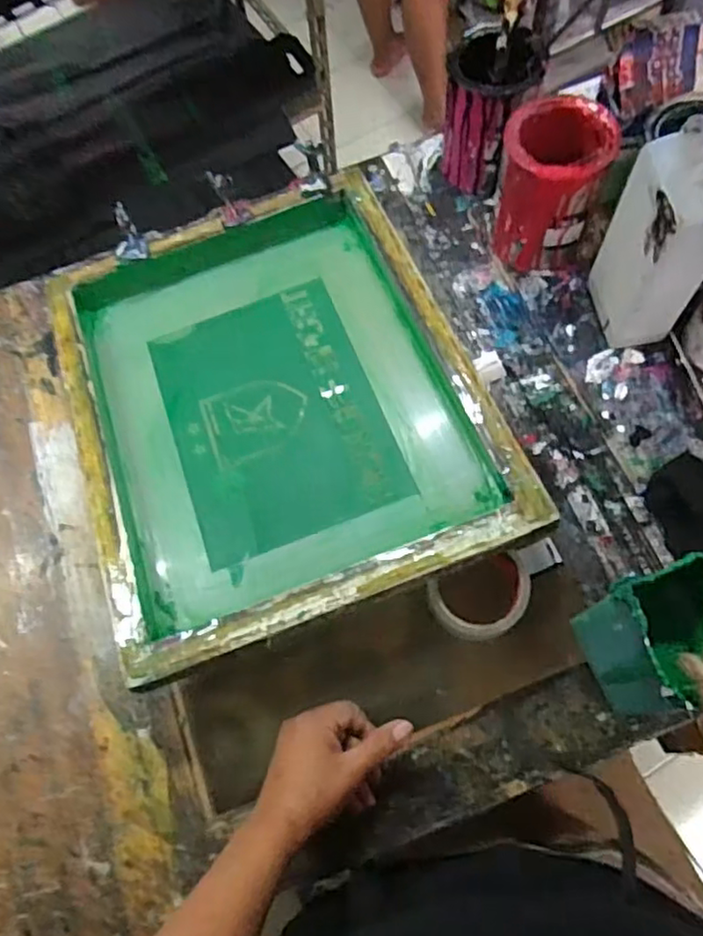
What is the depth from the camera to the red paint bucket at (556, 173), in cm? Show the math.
Edges: (592, 101), (503, 265)
Actual size across the line of sight ≈ 20.1 cm
Size in pixels = sqrt((592 - 503)^2 + (265 - 101)^2) = 187 px
Focal length ≈ 650 px
Depth = focal length * actual size / size in pixels = 650 * 20.1 / 187 = 69.9 cm
